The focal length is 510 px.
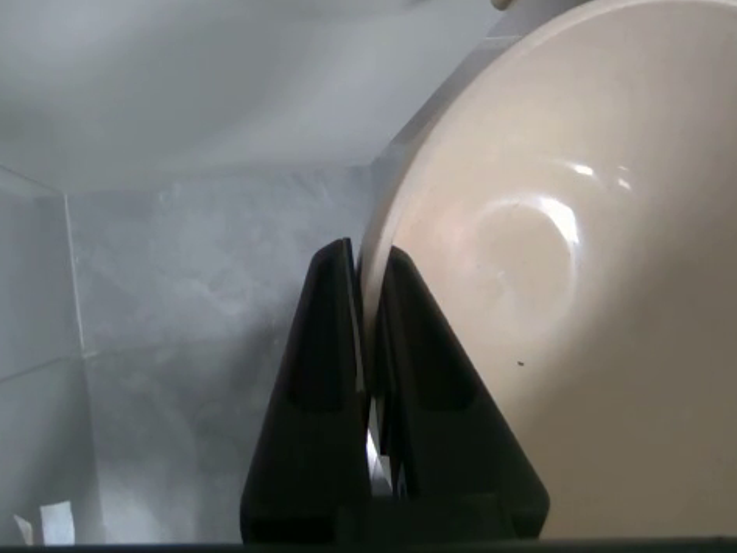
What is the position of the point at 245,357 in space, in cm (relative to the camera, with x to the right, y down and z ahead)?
(-19.2, 12.5, 77.6)

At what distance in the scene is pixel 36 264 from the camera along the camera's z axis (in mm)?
607

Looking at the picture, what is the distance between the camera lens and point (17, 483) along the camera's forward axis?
20.73 inches

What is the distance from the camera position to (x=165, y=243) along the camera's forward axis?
0.75 m

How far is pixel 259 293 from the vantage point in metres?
0.77

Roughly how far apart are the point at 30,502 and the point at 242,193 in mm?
486

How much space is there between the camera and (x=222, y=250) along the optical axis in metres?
0.76

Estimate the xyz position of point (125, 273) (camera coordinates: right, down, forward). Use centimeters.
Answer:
(-36.7, -0.5, 74.0)

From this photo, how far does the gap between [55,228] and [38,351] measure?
17.9 centimetres

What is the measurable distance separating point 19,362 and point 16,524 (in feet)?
0.58

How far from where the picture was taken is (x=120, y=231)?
0.73 m

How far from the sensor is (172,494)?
2.483 feet

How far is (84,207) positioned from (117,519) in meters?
0.48

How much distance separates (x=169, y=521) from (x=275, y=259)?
1.441 ft

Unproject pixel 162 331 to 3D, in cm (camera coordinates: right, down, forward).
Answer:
(-31.7, 8.4, 75.8)

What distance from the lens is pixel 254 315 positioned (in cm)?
77.2

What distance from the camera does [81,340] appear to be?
0.71 meters
